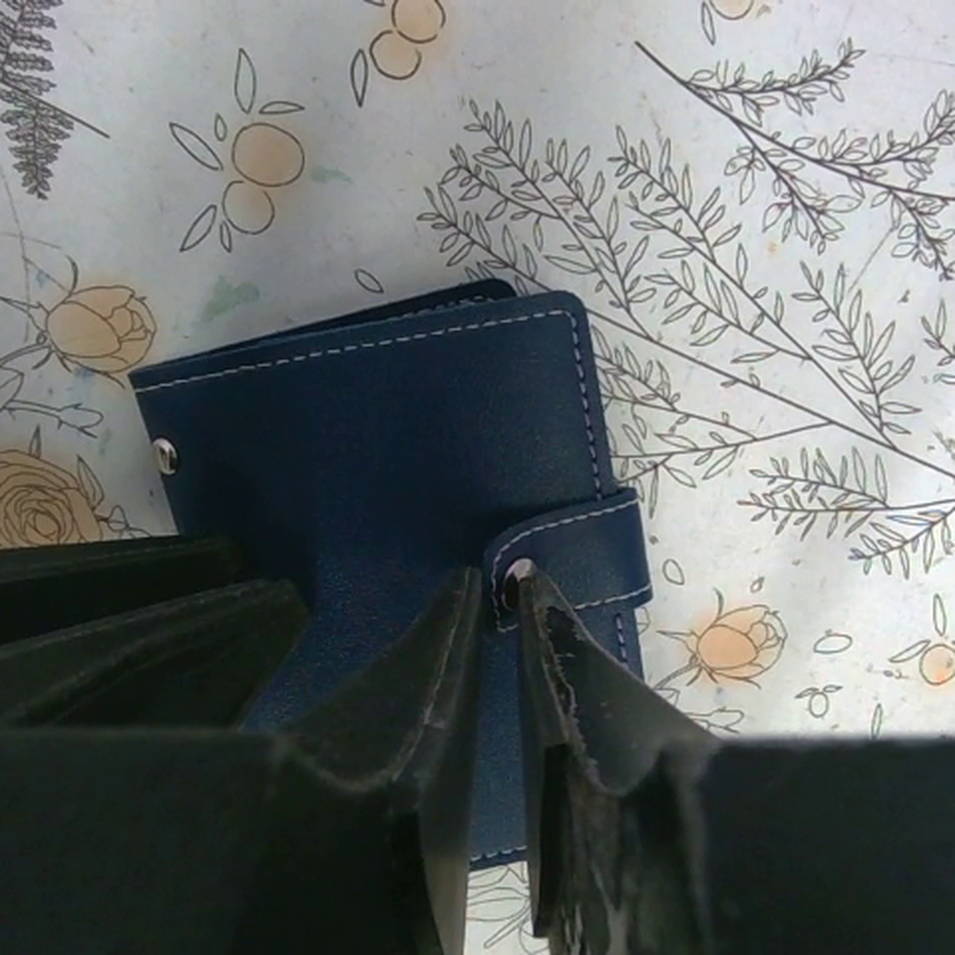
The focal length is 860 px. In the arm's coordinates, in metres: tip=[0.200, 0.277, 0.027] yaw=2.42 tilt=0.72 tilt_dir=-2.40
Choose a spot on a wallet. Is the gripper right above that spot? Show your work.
Wallet: at (381, 438)
Spot straight below the gripper: (497, 588)
Error right in the picture ≈ -0.020 m
Error up in the picture ≈ 0.026 m
Picture right, in the arm's axes = (cos(yaw), sin(yaw)) = (cos(2.42), sin(2.42)) = (-0.751, 0.661)
Picture up, in the arm's axes = (-sin(yaw), cos(yaw)) = (-0.661, -0.751)
Move = error right · picture right + error up · picture up = -0.020 · (-0.751, 0.661) + 0.026 · (-0.661, -0.751) = (-0.002, -0.033) m
Goal = tip + move = (0.200, 0.277) + (-0.002, -0.033) = (0.198, 0.244) m
Length of the move = √((-0.002)² + (-0.033)²) = 0.033 m
Lined up (within 0.02 m)? 0.033 ≥ 0.02, so no
